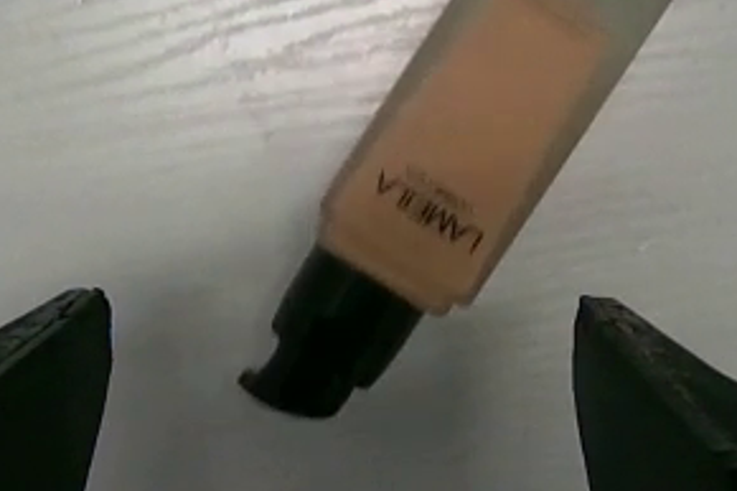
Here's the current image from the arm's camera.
- For my lab report, what is the width of the dark cap, in cm?
= 2.2
- Q: distance between the tan bottle at column 534, row 36 and the dark cap at column 344, row 324, in cm?
= 5.9
- What depth would a depth sensor at the camera report for the dark cap, in cm?
= 17.6
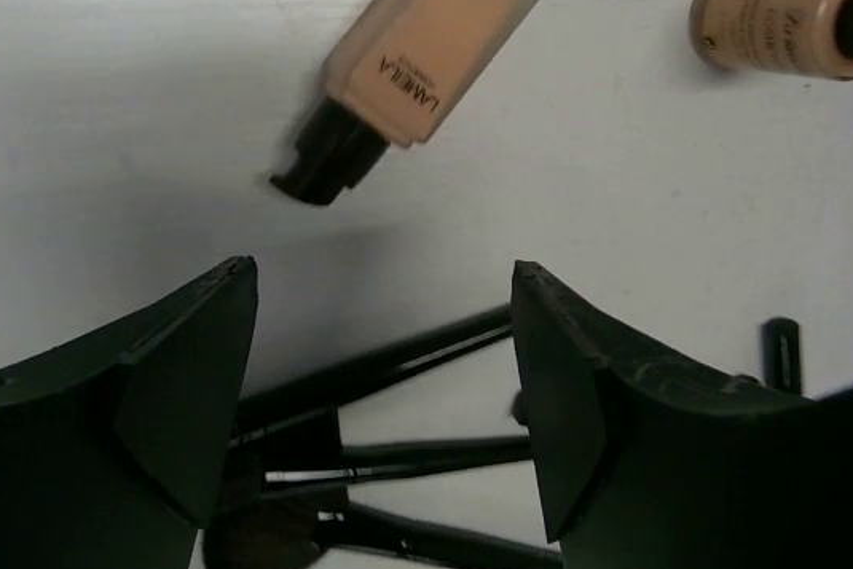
- What depth would a depth sensor at the camera report for the dark cap at column 340, row 145, in cm?
= 17.6
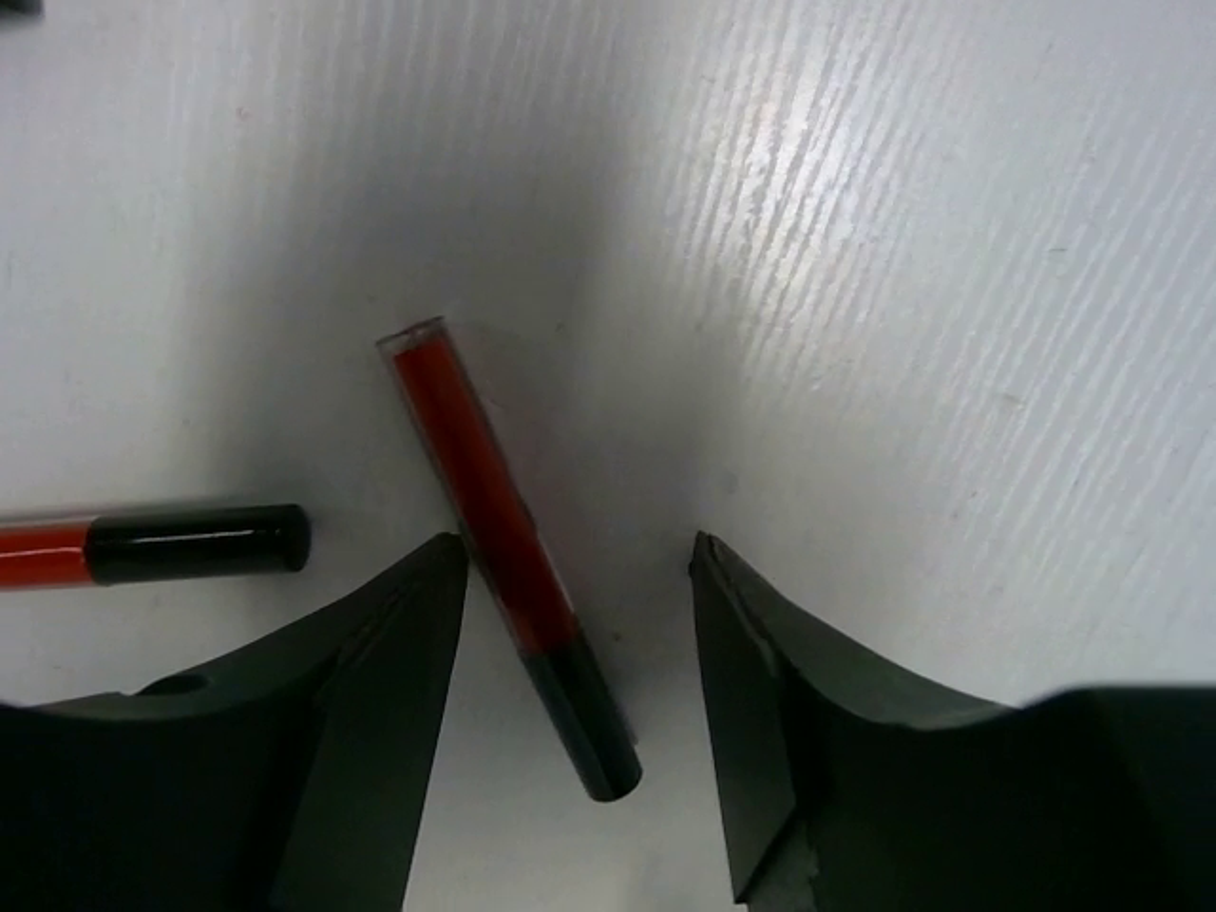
- What depth would a depth sensor at the camera report for the black cap at column 247, row 540, in cm?
= 13.9
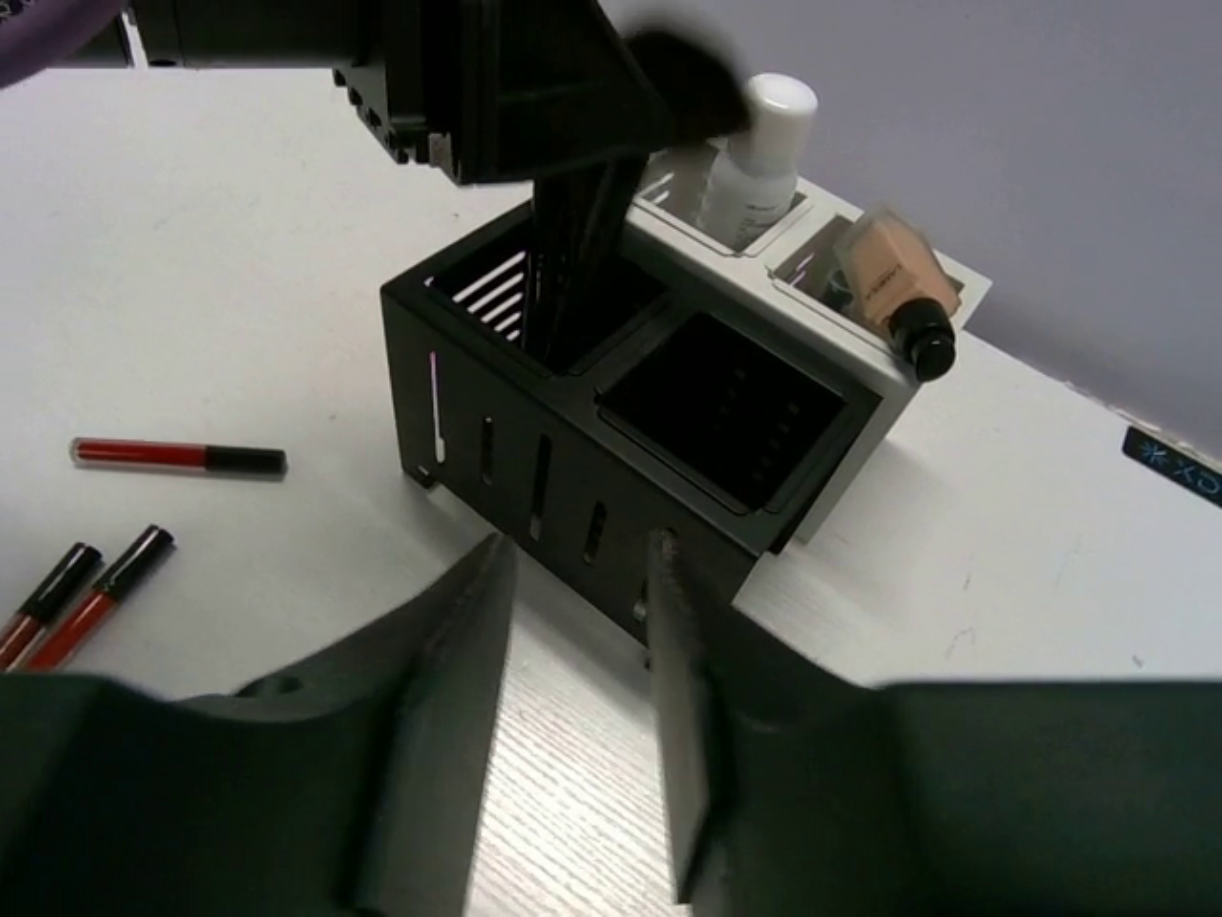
- What depth would a depth sensor at the camera report for the tan bottle, in cm?
= 32.2
